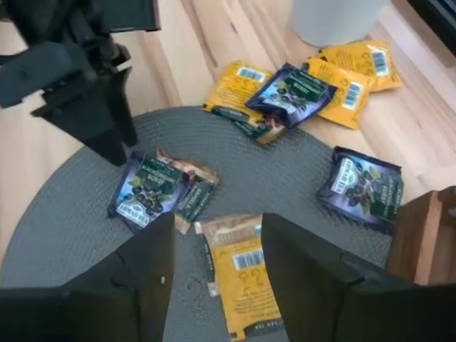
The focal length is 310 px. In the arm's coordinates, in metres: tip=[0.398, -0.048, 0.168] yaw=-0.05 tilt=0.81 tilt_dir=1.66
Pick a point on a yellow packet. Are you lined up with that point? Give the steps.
Yellow packet: at (237, 271)
Going straight down, the gripper lands at: (232, 277)
Error right in the picture ≈ 0.005 m
Error up in the picture ≈ 0.005 m
Picture right, in the arm's axes = (cos(yaw), sin(yaw)) = (cos(-0.05), sin(-0.05)) = (0.999, -0.050)
Picture up, in the arm's axes = (-sin(yaw), cos(yaw)) = (0.050, 0.999)
Move = error right × picture right + error up × picture up = 0.005 × (0.999, -0.050) + 0.005 × (0.050, 0.999) = (0.005, 0.005) m
Goal = tip + move = (0.398, -0.048) + (0.005, 0.005) = (0.403, -0.043) m
Distance to move = √(0.005² + 0.005²) = 0.007 m
Lined up (within 0.02 m)? 0.007 < 0.02, so yes
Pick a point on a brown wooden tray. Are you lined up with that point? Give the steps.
Brown wooden tray: at (451, 214)
Going straight down, the gripper lands at: (232, 277)
Error right in the picture ≈ 0.169 m
Error up in the picture ≈ 0.041 m
Picture right, in the arm's axes = (cos(yaw), sin(yaw)) = (cos(-0.05), sin(-0.05)) = (0.999, -0.050)
Picture up, in the arm's axes = (-sin(yaw), cos(yaw)) = (0.050, 0.999)
Move = error right × picture right + error up × picture up = 0.169 × (0.999, -0.050) + 0.041 × (0.050, 0.999) = (0.171, 0.033) m
Goal = tip + move = (0.398, -0.048) + (0.171, 0.033) = (0.569, -0.015) m
Distance to move = √(0.171² + 0.033²) = 0.174 m
Lined up (within 0.02 m)? 0.174 ≥ 0.02, so no
